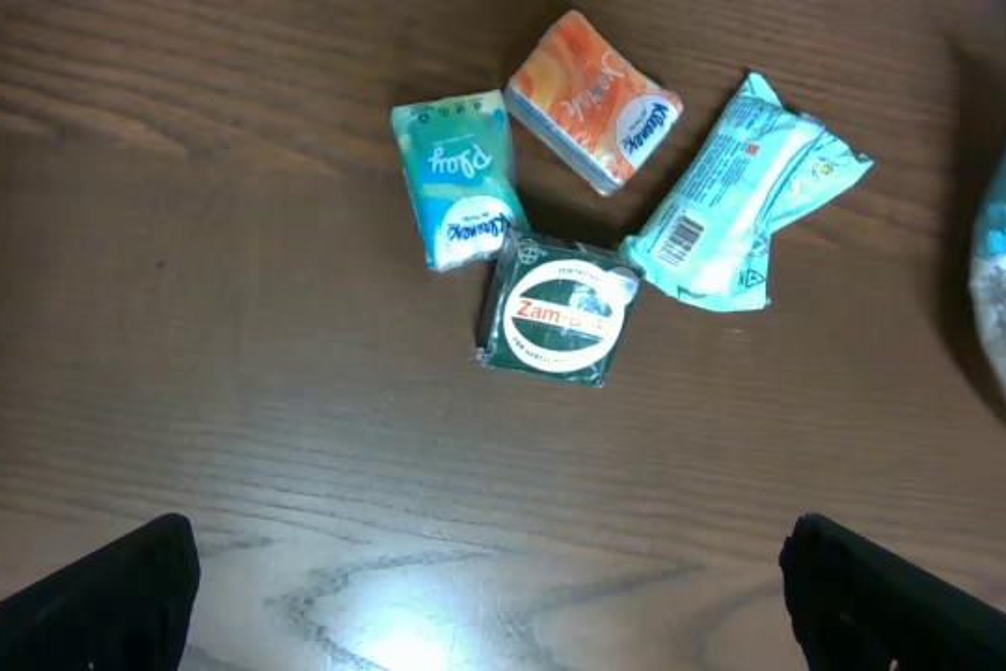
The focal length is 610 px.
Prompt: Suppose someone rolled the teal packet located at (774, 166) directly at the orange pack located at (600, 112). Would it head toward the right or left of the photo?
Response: Left.

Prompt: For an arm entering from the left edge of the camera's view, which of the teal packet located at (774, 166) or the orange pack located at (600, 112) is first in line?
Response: The orange pack.

